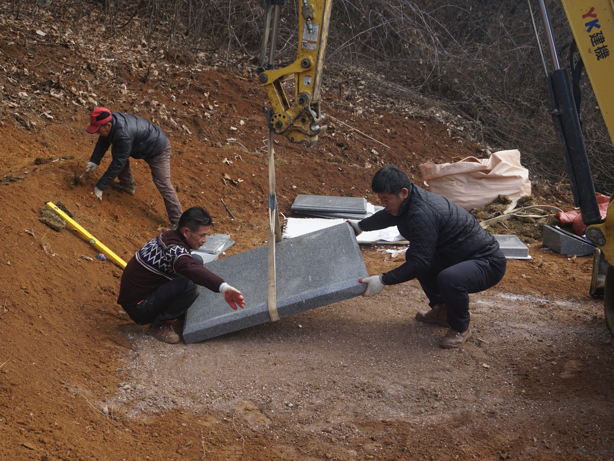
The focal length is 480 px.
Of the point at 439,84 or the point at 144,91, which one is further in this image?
the point at 439,84

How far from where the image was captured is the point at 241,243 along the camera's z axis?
6177mm

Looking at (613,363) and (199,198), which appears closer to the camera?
(613,363)

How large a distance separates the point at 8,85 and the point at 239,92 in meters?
3.95

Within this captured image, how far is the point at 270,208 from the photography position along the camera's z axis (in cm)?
400

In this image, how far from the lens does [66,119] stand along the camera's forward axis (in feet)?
24.6

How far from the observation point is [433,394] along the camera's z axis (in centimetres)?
315

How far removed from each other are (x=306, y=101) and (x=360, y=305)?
1.85 meters

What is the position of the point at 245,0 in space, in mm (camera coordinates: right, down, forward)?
(-1365, -5111, 10737)

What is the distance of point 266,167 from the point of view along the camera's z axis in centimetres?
807

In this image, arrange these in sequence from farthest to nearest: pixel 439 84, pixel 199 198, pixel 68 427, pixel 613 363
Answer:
pixel 439 84
pixel 199 198
pixel 613 363
pixel 68 427

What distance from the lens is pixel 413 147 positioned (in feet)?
31.1

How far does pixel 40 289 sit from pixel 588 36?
4.26 meters

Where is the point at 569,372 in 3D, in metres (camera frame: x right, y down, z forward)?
(1.80, 0.97, 3.33)

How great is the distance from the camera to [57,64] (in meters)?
8.35

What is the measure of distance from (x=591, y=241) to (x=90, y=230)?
4.63m

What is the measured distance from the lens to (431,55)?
11386 mm

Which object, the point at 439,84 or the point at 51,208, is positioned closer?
the point at 51,208

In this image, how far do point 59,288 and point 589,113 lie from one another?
32.6 feet

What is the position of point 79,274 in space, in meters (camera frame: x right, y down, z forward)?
(-2.05, 0.39, 4.35)

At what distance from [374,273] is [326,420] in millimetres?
2499

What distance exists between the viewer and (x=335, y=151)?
29.8ft

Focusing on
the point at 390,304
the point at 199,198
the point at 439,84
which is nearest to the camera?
the point at 390,304
